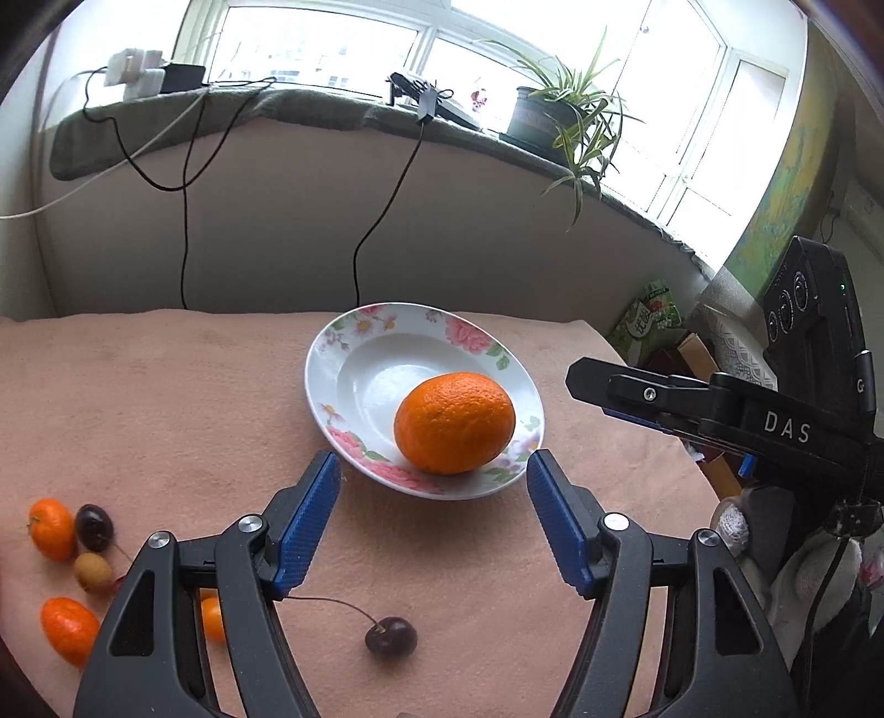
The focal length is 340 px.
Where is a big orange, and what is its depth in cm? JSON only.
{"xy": [456, 422], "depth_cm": 17.3}
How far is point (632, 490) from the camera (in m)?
0.261
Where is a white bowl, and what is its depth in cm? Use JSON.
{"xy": [375, 352], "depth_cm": 27.3}
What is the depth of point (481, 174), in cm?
40.7
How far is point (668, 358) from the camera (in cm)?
71.3
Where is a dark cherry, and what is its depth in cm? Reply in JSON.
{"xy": [391, 637], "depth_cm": 12.2}
